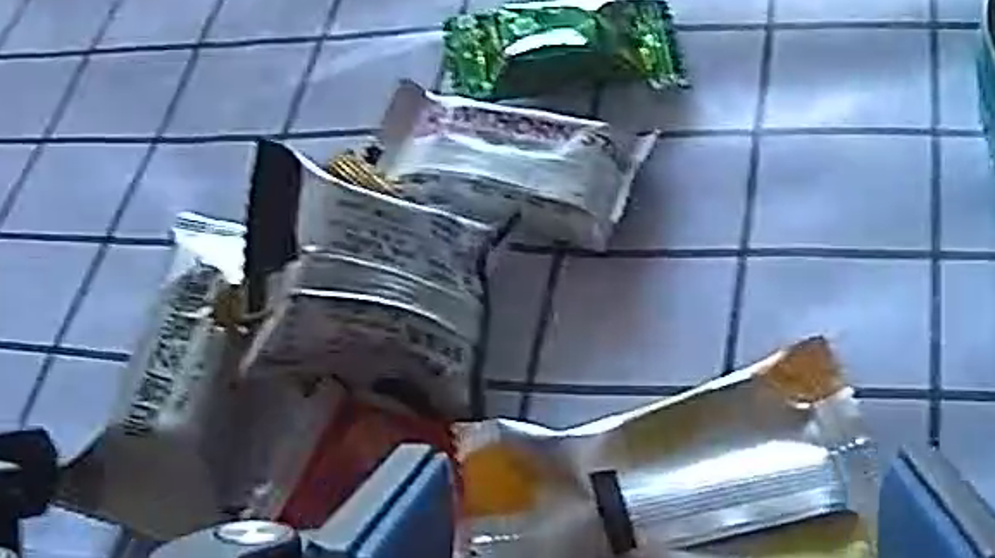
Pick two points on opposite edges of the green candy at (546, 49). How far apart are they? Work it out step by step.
Real size ≈ 5.8 cm
Endpoints: (445, 56), (677, 40)
Apparent size = sqrt((677 - 445)^2 + (56 - 40)^2) = 233 px
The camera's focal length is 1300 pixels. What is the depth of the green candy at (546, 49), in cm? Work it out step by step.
Depth = focal length * real size / apparent size = 1300 * 5.8 / 233 = 32.4 cm
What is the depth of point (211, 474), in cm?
24.3
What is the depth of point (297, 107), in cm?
33.3
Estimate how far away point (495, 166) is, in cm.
28.5
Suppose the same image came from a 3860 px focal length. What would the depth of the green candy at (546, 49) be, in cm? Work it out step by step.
Depth = focal length * real size / apparent size = 3860 * 5.8 / 233 = 96.1 cm
